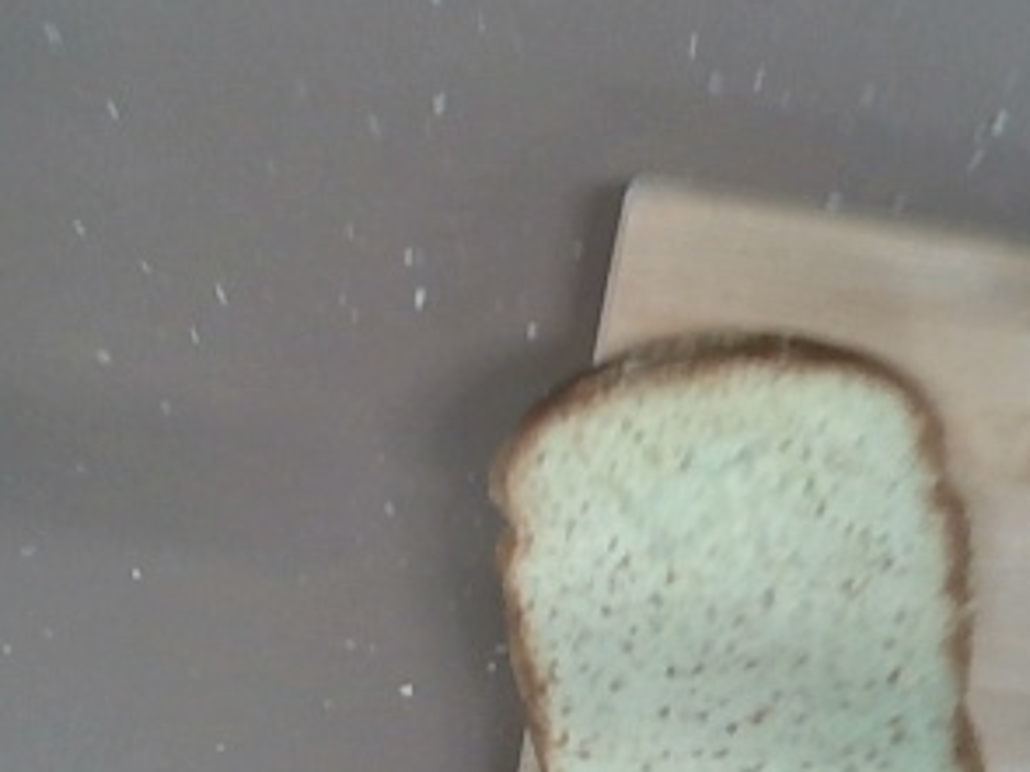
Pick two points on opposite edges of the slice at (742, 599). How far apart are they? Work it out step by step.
Physical size ≈ 10.6 cm
Edge pixels: (510, 631), (967, 569)
Apparent size = √((967 - 510)² + (631 - 569)²) = 461 px
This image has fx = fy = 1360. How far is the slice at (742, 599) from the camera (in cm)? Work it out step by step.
Distance from the camera = focal length · physical size / apparent size = 1360 · 10.6 / 461 = 31.3 cm
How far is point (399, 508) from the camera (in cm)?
34.6
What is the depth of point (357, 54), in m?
0.296
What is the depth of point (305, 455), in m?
0.341
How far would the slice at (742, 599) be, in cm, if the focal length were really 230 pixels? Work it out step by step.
Distance from the camera = focal length · physical size / apparent size = 230 · 10.6 / 461 = 5.3 cm
